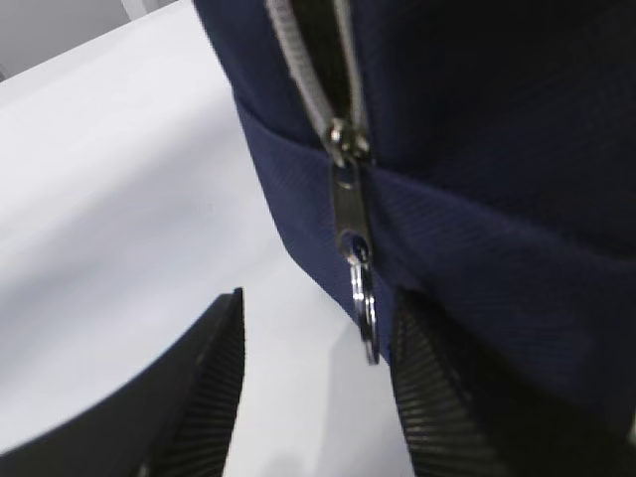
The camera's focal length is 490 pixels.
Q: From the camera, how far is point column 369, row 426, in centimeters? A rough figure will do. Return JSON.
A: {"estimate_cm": 16}
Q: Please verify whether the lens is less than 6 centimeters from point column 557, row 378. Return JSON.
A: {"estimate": false}
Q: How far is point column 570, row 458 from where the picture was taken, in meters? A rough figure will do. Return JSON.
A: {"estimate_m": 0.06}
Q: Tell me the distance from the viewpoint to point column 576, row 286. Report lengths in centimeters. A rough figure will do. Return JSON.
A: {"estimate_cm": 8}
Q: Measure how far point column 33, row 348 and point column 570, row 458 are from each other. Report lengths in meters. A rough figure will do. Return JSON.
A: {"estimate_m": 0.22}
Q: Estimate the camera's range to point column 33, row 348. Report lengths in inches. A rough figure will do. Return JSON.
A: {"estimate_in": 8}
